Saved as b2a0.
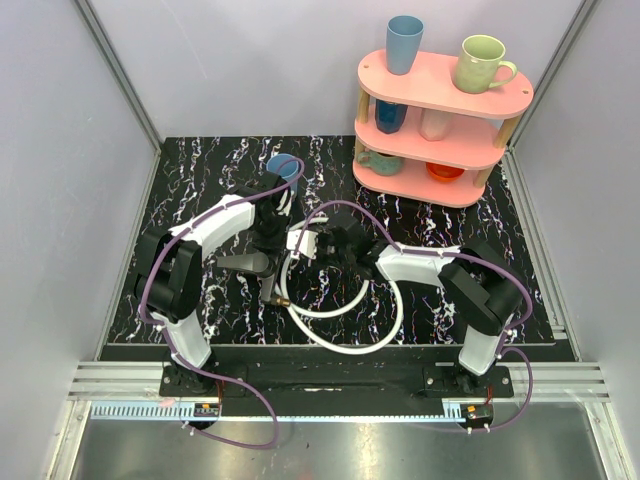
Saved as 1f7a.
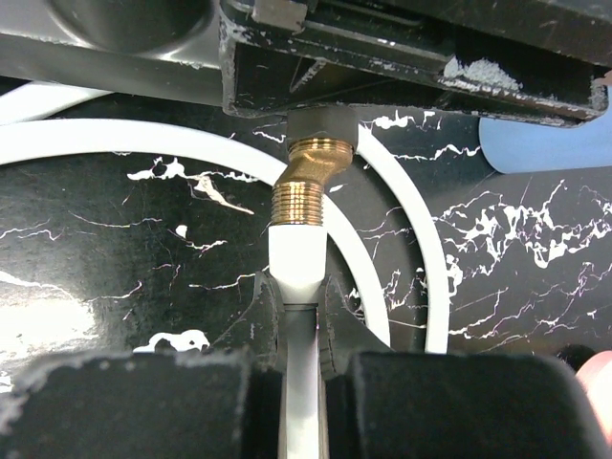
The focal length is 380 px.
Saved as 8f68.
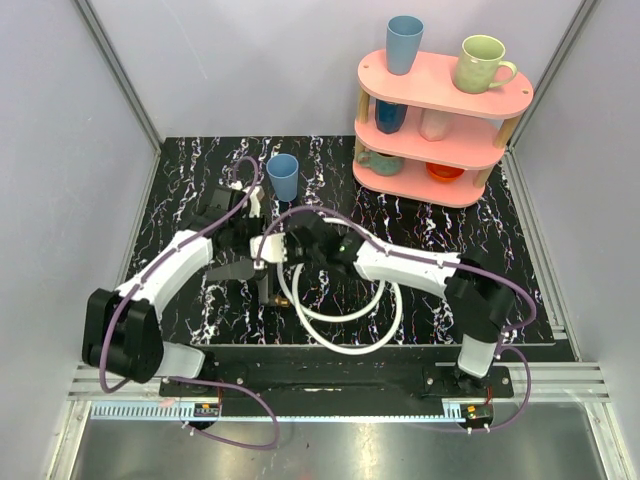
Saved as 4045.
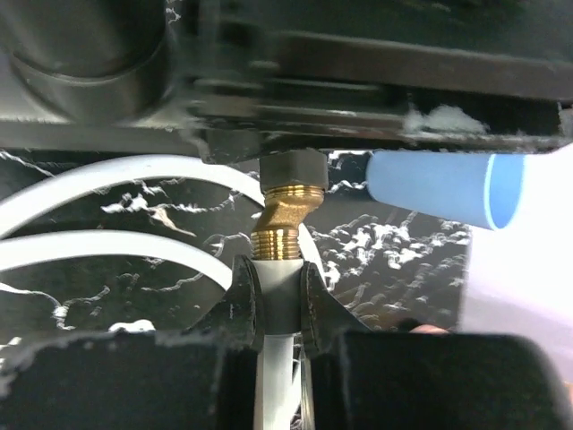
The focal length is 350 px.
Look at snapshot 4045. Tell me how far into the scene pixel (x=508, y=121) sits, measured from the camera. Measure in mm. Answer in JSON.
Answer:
{"estimate_mm": 84}
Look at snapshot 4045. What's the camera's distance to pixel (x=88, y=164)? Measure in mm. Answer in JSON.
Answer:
{"estimate_mm": 207}
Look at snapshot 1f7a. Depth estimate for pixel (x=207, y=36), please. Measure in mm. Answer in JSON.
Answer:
{"estimate_mm": 129}
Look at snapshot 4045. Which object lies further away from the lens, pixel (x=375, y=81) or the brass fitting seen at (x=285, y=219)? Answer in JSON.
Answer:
{"estimate": "brass fitting seen at (x=285, y=219)"}
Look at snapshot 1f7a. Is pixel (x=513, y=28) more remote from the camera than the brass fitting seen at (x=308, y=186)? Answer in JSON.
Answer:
{"estimate": false}
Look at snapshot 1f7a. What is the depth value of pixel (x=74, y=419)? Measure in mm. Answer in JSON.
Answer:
{"estimate_mm": 33}
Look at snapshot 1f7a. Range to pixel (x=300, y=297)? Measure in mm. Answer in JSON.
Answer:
{"estimate_mm": 132}
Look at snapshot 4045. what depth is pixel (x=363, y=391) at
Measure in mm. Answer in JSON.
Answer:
{"estimate_mm": 37}
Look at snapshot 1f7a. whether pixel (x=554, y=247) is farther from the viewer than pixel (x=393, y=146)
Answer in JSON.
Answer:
{"estimate": true}
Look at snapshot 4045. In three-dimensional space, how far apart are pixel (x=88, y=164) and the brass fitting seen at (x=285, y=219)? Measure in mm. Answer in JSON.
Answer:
{"estimate_mm": 144}
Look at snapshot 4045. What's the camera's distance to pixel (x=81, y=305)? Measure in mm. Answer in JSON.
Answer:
{"estimate_mm": 216}
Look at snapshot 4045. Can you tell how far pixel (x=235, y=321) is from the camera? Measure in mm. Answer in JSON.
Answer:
{"estimate_mm": 89}
